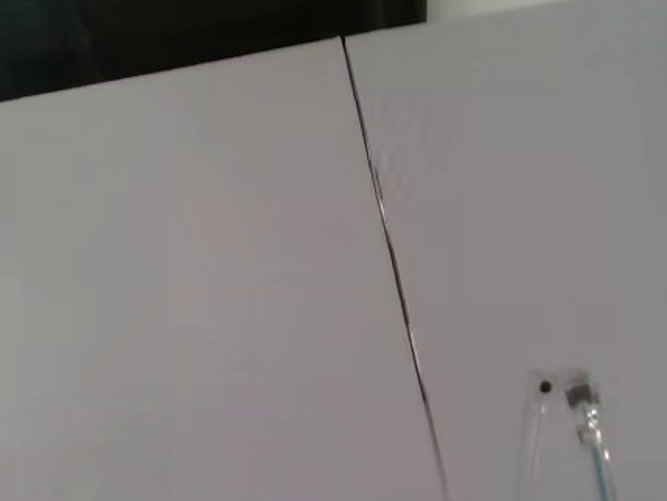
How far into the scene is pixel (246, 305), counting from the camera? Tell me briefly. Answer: 852 millimeters or so.
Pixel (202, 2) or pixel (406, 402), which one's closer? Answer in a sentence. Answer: Pixel (406, 402) is closer to the camera.
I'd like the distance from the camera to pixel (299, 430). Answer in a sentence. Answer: I'd say 799 millimeters.
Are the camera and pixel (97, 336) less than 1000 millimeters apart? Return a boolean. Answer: True
